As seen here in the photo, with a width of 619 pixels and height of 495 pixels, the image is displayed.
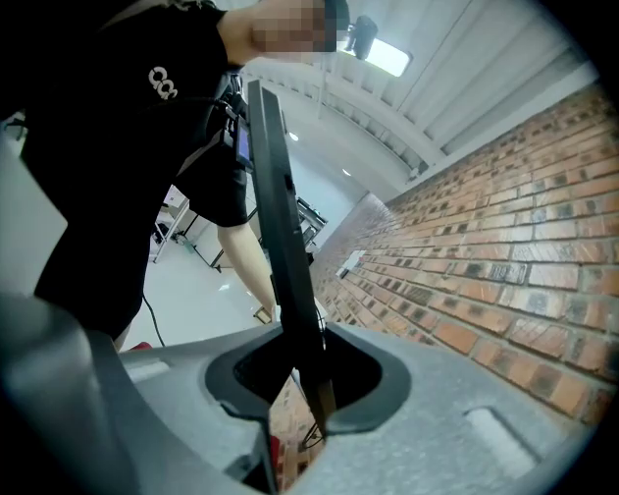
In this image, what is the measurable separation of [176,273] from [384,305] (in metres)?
2.739

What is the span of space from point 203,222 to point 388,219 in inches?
129.58

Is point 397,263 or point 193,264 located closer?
point 397,263

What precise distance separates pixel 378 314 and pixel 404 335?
179mm

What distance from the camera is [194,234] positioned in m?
2.721

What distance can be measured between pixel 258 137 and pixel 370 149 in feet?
6.694

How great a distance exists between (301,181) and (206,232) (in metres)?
3.105

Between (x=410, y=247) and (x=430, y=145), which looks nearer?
(x=410, y=247)

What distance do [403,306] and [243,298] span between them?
2.836 m

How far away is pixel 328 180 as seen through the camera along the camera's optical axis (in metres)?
4.420

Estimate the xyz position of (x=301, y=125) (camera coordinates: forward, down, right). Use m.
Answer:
(1.762, -1.732, -0.113)

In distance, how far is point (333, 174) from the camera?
14.486ft

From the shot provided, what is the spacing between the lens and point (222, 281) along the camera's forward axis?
2.604 m

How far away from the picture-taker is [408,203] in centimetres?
108.1

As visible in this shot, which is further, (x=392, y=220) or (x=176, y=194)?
(x=176, y=194)

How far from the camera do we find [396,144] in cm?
143.3

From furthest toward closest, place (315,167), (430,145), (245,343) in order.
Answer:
(315,167)
(430,145)
(245,343)

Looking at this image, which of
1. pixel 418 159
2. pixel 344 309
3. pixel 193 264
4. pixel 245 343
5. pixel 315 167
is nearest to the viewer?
pixel 245 343

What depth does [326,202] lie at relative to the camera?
4459 millimetres

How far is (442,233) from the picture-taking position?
504 millimetres

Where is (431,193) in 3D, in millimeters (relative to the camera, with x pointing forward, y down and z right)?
(811, -368, 824)

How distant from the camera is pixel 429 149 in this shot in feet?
3.508

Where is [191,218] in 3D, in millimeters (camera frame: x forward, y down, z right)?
(2653, -626, -2502)
